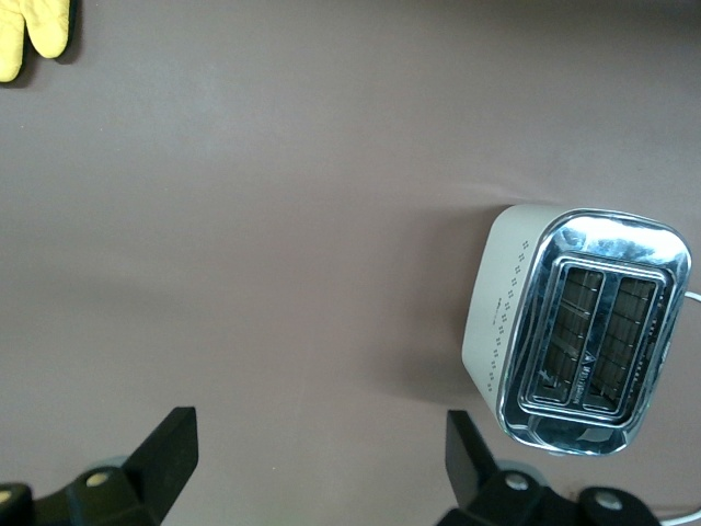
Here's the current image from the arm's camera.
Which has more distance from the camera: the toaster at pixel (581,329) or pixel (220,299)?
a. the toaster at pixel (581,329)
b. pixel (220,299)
b.
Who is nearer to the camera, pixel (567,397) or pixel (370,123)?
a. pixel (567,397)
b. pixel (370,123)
a.
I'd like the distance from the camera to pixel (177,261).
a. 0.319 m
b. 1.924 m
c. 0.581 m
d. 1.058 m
c.
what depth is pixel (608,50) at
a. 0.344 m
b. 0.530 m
b.
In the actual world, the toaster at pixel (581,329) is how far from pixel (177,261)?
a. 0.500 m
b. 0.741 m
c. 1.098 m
a.
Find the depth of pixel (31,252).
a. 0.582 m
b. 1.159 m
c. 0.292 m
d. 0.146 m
a.
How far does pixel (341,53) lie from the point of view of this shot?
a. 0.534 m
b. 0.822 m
a.
